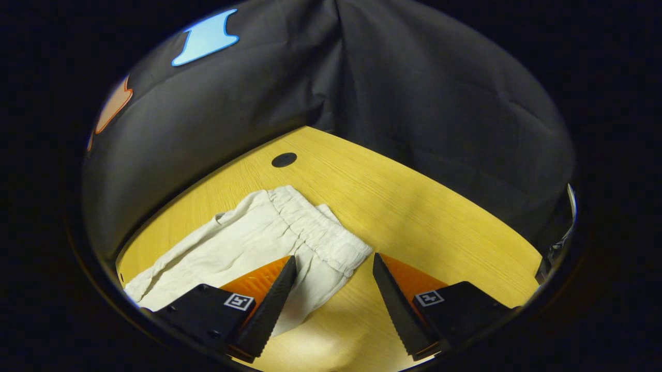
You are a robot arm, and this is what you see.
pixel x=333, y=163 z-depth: 301 millimetres
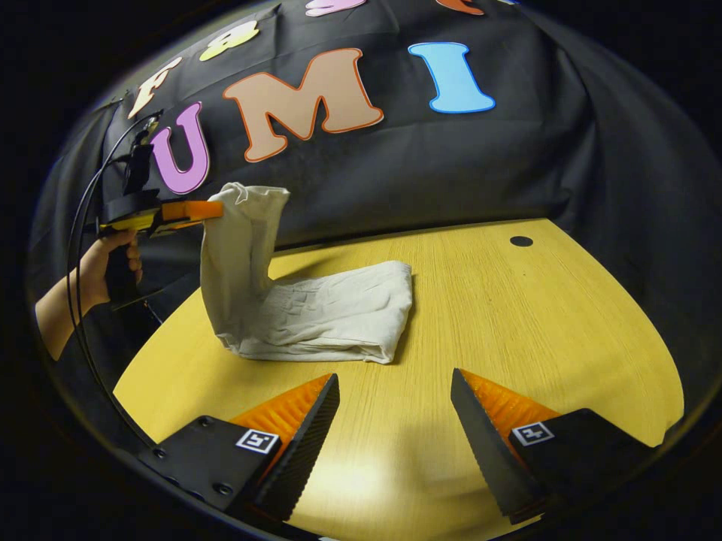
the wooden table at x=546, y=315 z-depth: 265 millimetres
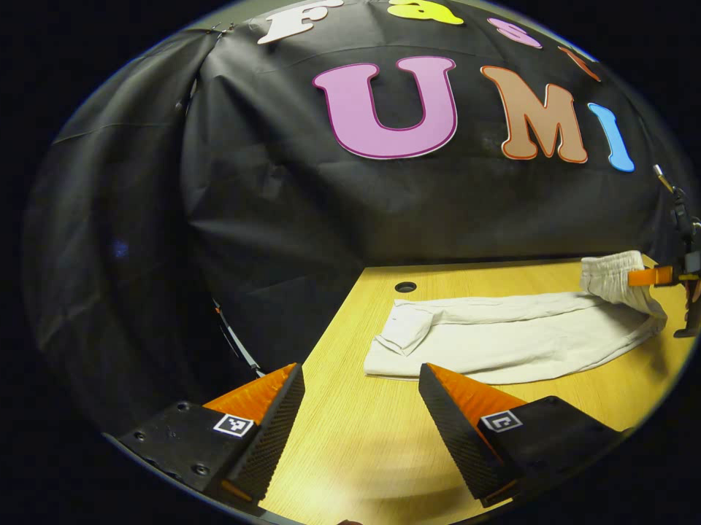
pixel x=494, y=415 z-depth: 60 millimetres
